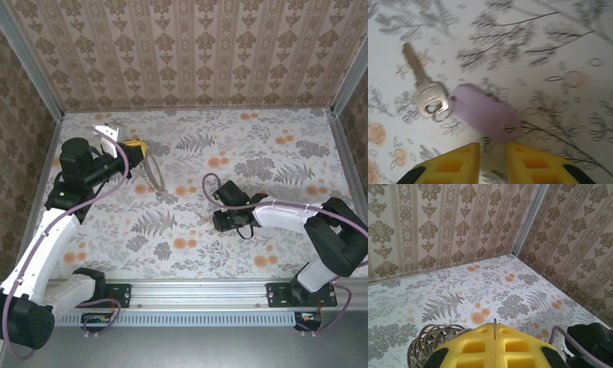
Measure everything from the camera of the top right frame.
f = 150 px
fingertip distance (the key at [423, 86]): 6.2 cm
